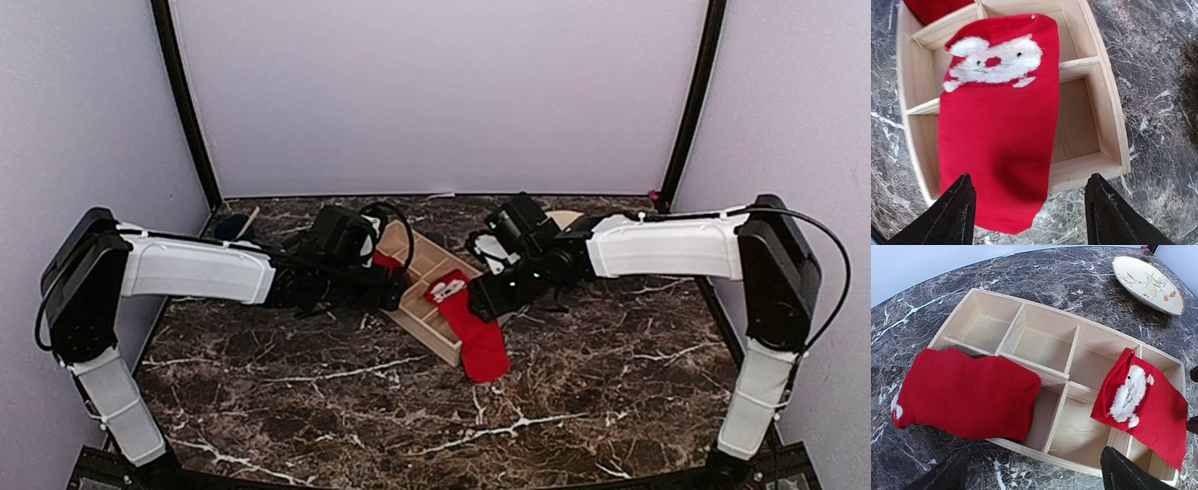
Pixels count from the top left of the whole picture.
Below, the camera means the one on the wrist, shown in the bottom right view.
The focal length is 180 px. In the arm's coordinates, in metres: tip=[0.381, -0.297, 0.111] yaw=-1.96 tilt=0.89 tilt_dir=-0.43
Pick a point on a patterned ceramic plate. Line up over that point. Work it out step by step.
Patterned ceramic plate: pixel (1147, 283)
Where the gripper would land: (1030, 456)
Offset right in the picture ≈ 0.277 m
Offset up in the picture ≈ 0.320 m
Picture right, in the arm's axes = (cos(yaw), sin(yaw)) = (cos(-1.96), sin(-1.96)) = (-0.379, -0.925)
Picture up, in the arm's axes = (-sin(yaw), cos(yaw)) = (0.925, -0.379)
Move = offset right × picture right + offset up × picture up = 0.277 × (-0.379, -0.925) + 0.320 × (0.925, -0.379) = (0.191, -0.378) m
Goal = tip + move = (0.381, -0.297) + (0.191, -0.378) = (0.572, -0.675) m
Distance to move = √(0.191² + (-0.378)²) = 0.424 m
Lined up already (within 0.02 m)? 0.424 ≥ 0.02, so no
